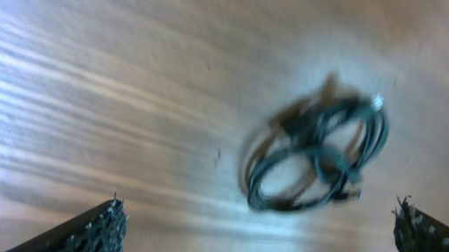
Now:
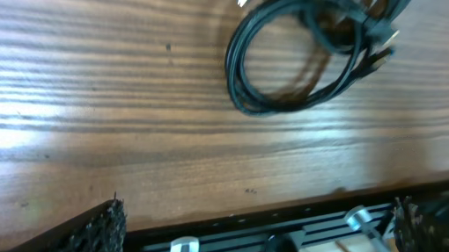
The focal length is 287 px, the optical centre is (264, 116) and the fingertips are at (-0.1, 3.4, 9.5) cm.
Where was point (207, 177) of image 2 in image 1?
[197, 251]
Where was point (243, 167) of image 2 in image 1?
[228, 247]
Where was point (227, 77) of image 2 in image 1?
[249, 181]
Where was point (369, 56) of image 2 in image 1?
[343, 189]
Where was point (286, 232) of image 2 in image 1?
out of view
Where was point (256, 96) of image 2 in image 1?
[261, 196]
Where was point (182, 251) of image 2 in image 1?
out of view
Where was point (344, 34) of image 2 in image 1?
[330, 170]
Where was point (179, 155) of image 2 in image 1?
[187, 230]
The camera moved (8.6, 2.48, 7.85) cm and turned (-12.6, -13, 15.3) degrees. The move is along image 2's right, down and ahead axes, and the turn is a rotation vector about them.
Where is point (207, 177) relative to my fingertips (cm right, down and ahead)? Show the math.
Same point in image 1: (197, 251)
Lens distortion: small
With the camera's turn undone = (197, 251) rotated by (12.6, 13, -15.3) degrees = (292, 183)
Disparity in x = 292 - 207 = 85 px
Pixels from centre = 292 - 264 = 28 px
Depth = (focal length * move right - pixels from centre * move ahead) / disparity = (287 * 8.6 - 28 * 7.85) / 85 = (2468.2 - 219.8) / 85 = 2248.4 / 85 = 26.5 cm
Right of the camera = (x - centre x) * depth / focal length = (207 - 264) * 26.5 / 287 = -5.3 cm
Down from the camera = (y - centre y) * depth / focal length = (177 - 116) * 26.5 / 287 = 5.6 cm
Offset = (right, down, depth) - fingertips = (-5.3, 5.6, 26.5) - (-0.1, 3.4, 9.5) = (-5.2, 2.2, 17.0) cm
Is that point where the fingertips would close? no
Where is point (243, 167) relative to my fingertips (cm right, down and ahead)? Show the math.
Same point in image 1: (228, 247)
Lens distortion: small
With the camera's turn undone = (228, 247) rotated by (12.6, 13, -15.3) degrees = (319, 174)
Disparity in x = 319 - 243 = 76 px
Pixels from centre = 319 - 264 = 55 px
Depth = (focal length * move right - pixels from centre * move ahead) / disparity = (287 * 8.6 - 55 * 7.85) / 76 = (2468.2 - 431.75) / 76 = 2036.45 / 76 = 26.8 cm
Right of the camera = (x - centre x) * depth / focal length = (243 - 264) * 26.8 / 287 = -2.0 cm
Down from the camera = (y - centre y) * depth / focal length = (167 - 116) * 26.8 / 287 = 4.8 cm
Offset = (right, down, depth) - fingertips = (-2.0, 4.8, 26.8) - (-0.1, 3.4, 9.5) = (-1.9, 1.4, 17.3) cm
Is that point where the fingertips would close? no
